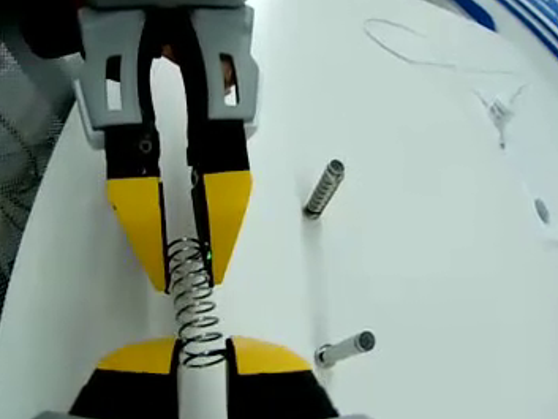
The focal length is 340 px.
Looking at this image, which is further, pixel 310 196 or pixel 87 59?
pixel 310 196

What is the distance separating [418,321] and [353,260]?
77 millimetres

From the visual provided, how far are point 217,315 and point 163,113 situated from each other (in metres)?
0.198

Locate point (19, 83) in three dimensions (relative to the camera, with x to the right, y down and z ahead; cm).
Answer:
(-24.7, -12.2, 23.3)

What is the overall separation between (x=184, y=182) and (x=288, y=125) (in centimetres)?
12.3

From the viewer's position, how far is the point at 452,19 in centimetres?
73.4

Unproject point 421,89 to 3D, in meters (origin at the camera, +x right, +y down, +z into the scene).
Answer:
(0.216, -0.166, 0.435)

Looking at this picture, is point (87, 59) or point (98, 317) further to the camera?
point (98, 317)

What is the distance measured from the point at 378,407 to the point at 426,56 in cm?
54.4

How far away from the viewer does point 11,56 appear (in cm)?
21.7

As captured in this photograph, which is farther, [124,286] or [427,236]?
[427,236]

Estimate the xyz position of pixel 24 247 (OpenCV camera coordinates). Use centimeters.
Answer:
(-18.6, 3.3, 19.4)

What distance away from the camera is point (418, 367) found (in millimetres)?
223

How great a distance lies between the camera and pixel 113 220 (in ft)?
0.742

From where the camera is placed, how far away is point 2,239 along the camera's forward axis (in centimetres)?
20.9

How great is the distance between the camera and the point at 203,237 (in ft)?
0.456

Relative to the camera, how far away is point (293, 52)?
405mm

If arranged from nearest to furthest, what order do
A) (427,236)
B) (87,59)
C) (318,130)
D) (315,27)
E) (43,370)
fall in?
(87,59) < (43,370) < (427,236) < (318,130) < (315,27)

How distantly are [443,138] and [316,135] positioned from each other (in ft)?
0.604

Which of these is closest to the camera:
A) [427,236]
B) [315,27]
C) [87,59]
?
[87,59]

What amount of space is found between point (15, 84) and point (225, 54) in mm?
248

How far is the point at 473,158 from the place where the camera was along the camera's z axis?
0.378 metres

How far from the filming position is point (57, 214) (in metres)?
0.216
